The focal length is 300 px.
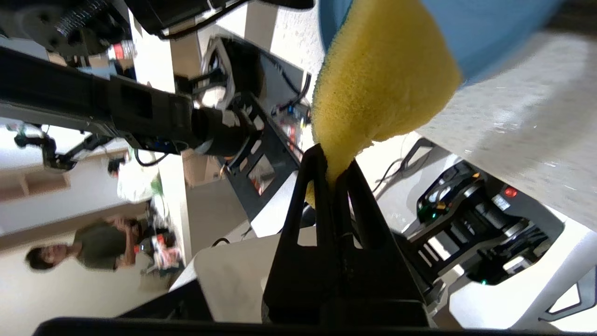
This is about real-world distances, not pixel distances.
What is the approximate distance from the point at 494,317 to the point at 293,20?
99.9cm

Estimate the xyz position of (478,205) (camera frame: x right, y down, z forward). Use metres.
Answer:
(0.530, 0.107, 0.885)

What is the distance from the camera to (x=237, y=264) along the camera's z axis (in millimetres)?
263

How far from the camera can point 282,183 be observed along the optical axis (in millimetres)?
493

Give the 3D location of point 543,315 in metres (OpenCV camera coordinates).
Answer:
(0.660, 0.396, 0.804)

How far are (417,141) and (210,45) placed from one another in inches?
69.08

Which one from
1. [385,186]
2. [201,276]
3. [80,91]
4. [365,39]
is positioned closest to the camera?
[365,39]

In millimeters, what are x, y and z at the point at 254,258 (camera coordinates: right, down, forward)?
(-41, 83, 281)

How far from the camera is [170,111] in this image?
1.351 ft

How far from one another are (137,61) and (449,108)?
1.372 m

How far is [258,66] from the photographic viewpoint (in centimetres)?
209.8

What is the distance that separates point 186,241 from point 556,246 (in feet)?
4.812

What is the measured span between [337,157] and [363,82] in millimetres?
27

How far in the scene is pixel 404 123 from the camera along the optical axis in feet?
0.361

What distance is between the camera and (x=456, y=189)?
0.932 meters

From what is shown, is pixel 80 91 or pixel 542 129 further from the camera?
pixel 80 91

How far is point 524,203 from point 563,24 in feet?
2.448

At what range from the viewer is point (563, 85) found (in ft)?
0.591

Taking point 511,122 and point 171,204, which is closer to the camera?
point 511,122

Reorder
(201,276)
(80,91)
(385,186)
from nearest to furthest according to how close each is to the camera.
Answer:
(201,276), (80,91), (385,186)

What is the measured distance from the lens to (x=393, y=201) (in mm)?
1105

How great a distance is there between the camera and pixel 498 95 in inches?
8.25
